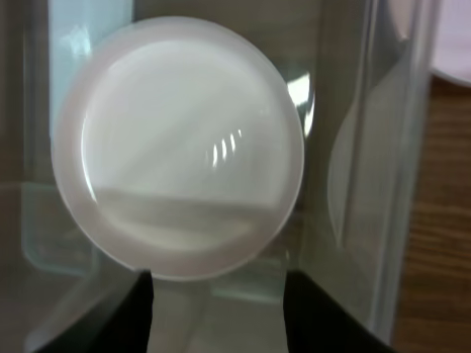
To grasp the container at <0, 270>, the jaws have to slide left.
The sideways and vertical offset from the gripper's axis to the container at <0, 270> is 20.4 cm to the left and 14.6 cm down.
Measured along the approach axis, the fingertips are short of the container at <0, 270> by 17.0 cm.
